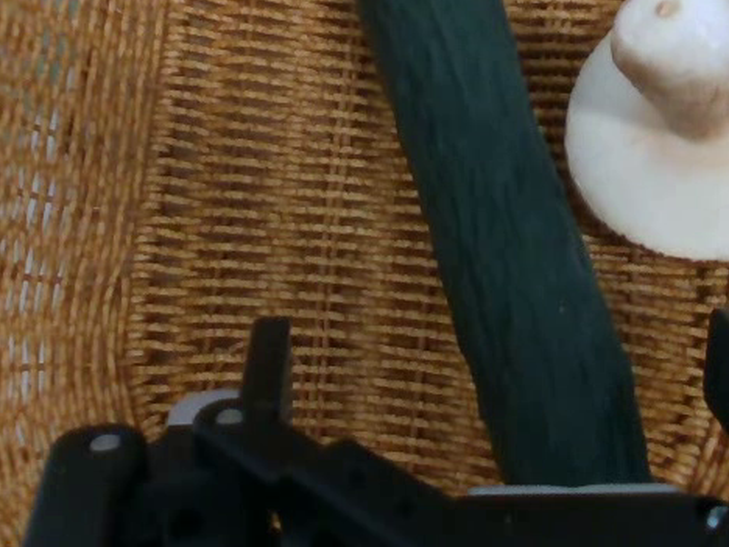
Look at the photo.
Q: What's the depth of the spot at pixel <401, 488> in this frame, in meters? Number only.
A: 0.113
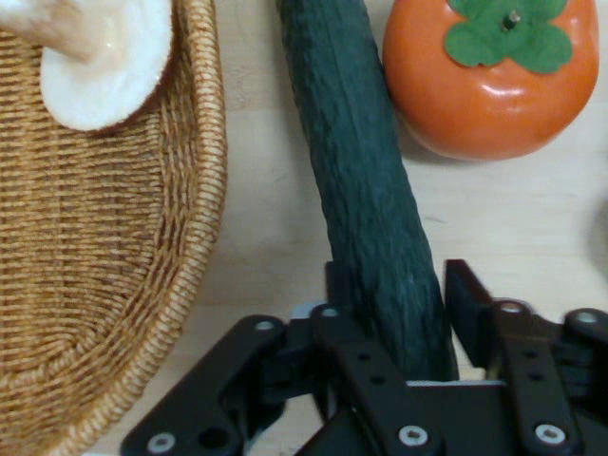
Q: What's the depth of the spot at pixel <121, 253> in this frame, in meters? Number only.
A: 0.265
